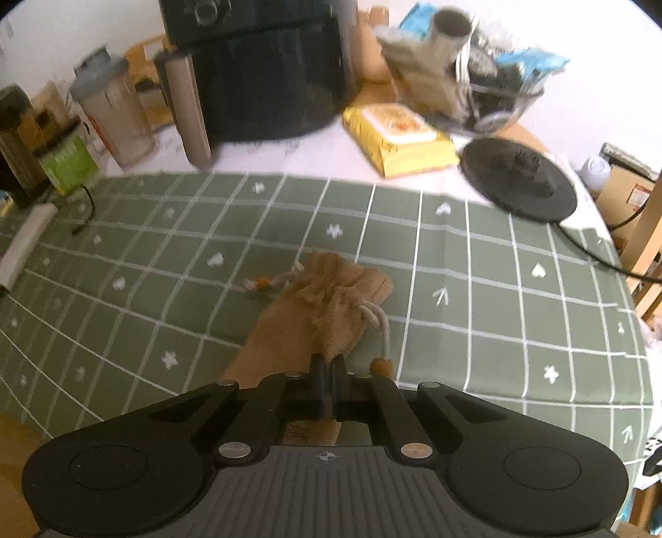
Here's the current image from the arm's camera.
Input: In this picture, how far from the camera is the surface at (275, 46)? Roughly is fine.
Output: Roughly 25 centimetres
Input: Which is more close to camera, the surface at (87, 217) or the surface at (236, 332)?
Output: The surface at (236, 332)
Input: How far from the camera would you say the green checked cloth at (475, 298) is? Roughly is fine. If something is missing from the image, reply n/a.
Output: Roughly 23 centimetres
